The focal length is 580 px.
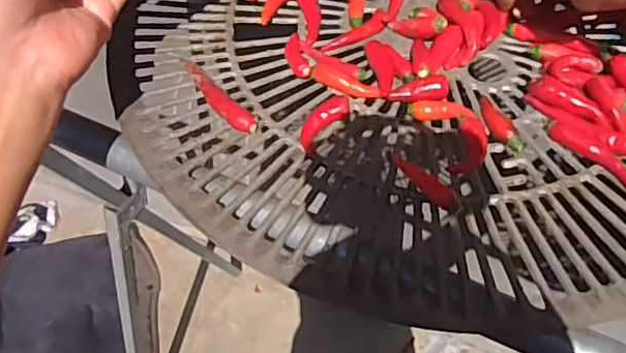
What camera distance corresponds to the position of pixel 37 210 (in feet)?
6.035

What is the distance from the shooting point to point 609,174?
33.3 centimetres

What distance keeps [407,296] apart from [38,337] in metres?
1.611

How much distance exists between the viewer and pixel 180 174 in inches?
12.99

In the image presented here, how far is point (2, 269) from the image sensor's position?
1.784 meters

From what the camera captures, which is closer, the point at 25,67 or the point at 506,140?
the point at 25,67

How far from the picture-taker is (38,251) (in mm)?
1798

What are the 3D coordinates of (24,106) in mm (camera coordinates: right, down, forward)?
(-129, -31, 261)

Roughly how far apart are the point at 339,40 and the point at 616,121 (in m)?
0.179

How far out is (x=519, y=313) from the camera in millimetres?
286

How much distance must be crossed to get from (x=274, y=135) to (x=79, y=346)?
1436 mm

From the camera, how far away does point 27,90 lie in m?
0.260

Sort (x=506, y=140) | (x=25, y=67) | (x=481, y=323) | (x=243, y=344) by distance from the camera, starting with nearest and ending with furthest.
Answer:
(x=25, y=67), (x=481, y=323), (x=506, y=140), (x=243, y=344)

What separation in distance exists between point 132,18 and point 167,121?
0.096 m

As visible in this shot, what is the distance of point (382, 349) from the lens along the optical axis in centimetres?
154.7

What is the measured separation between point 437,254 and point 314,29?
0.183 meters

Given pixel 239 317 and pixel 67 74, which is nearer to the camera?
pixel 67 74

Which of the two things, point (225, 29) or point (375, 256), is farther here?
point (225, 29)

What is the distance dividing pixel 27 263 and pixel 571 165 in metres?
1.773

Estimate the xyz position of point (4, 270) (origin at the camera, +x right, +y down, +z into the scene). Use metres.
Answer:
(-0.941, 0.287, 1.782)

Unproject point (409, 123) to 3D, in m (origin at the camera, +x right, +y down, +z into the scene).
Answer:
(0.060, -0.033, 0.361)

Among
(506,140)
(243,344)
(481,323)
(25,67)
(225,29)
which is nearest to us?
(25,67)

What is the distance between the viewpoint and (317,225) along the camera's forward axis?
0.319 m
